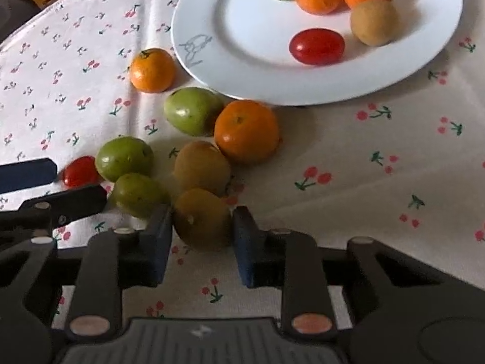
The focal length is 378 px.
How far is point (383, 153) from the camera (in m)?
0.163
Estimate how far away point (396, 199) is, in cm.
14.7
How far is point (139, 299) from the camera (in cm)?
17.1
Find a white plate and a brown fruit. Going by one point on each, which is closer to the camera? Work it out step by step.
White plate: pixel (206, 24), depth ≈ 26.3 cm
Brown fruit: pixel (203, 216), depth ≈ 13.7 cm
Depths: 13.7 < 26.3
Closer to the camera: brown fruit
